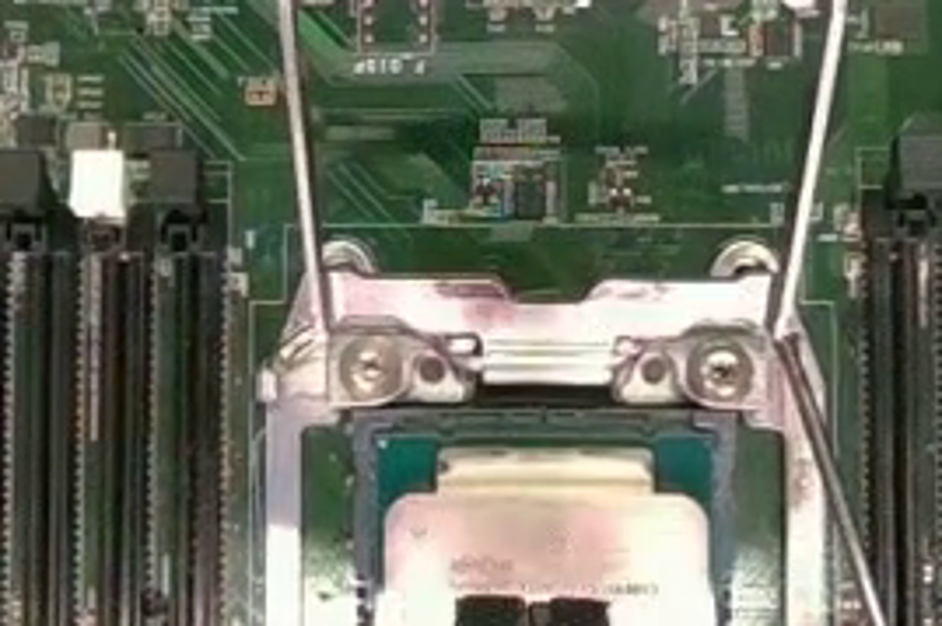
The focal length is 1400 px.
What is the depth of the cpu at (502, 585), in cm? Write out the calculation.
Real size ≈ 4.3 cm
Endpoints: (380, 584), (712, 588)
Size in the image = √((712 - 380)² + (588 - 584)²) = 332 px
Distance = focal length × real size / size in the image = 1400 × 4.3 / 332 = 18.1 cm
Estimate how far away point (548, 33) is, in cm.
19.3
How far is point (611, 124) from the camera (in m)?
0.19
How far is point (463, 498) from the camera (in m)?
0.18
